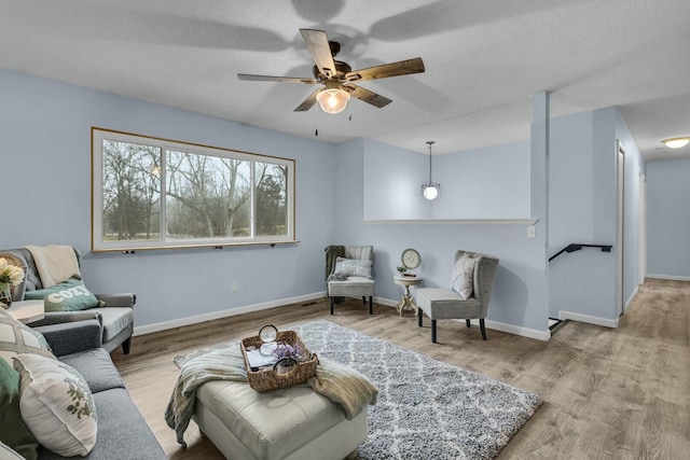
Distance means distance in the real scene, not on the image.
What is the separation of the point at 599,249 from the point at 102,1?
5030mm

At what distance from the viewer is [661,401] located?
7.34 feet

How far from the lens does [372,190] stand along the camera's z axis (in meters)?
5.32

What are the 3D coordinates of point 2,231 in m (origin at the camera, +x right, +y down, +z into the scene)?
(-2.89, 0.01, 2.79)

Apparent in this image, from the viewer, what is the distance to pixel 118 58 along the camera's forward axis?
260cm

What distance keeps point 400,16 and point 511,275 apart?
110 inches

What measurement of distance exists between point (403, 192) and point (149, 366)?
15.1 feet

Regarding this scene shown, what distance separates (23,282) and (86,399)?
5.88 feet

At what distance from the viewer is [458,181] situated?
6281 millimetres

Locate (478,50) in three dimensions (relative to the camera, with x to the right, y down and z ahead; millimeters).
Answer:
(1002, -1355, 2490)

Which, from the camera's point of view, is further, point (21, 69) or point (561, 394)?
point (21, 69)

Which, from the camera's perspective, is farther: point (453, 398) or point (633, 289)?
point (633, 289)

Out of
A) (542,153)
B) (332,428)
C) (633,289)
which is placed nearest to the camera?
(332,428)

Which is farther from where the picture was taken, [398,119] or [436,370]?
[398,119]

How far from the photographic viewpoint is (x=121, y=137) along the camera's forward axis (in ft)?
11.1

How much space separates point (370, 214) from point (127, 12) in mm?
3822

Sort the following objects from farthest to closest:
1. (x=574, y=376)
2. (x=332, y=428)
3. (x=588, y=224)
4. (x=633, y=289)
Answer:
(x=633, y=289) > (x=588, y=224) > (x=574, y=376) > (x=332, y=428)

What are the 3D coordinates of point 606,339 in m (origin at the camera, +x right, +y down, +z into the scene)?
(2.68, 1.13, 3.39)

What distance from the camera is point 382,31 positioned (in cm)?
224

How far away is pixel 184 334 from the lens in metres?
3.54

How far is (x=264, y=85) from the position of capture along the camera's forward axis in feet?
10.2

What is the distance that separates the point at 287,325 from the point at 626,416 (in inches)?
119

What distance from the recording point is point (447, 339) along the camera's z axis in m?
3.40
